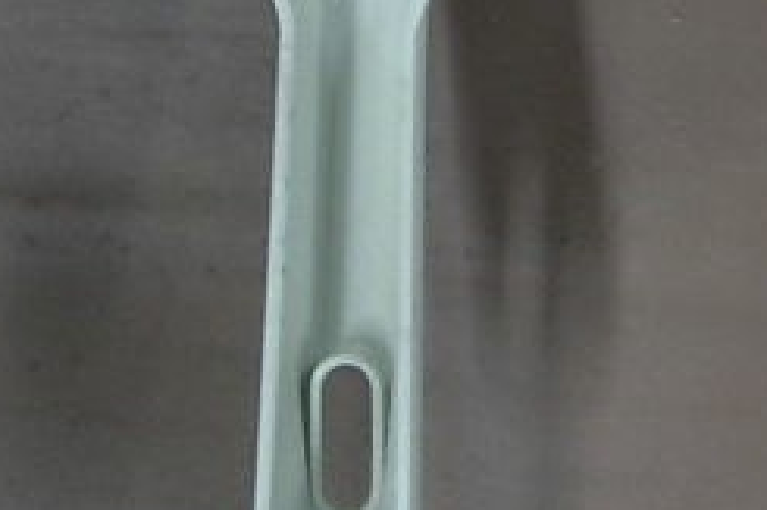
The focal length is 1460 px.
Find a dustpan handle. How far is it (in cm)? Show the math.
Position in the image: (339, 367)
Edges: (271, 285), (418, 289)
Size in the image = √((418 - 271)² + (289 - 285)²) = 147 px
Actual size ≈ 2.9 cm
Depth = focal length · actual size / size in the image = 1460 · 2.9 / 147 = 28.8 cm
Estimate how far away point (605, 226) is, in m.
0.36
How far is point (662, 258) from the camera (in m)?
0.36
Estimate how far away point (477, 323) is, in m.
0.37
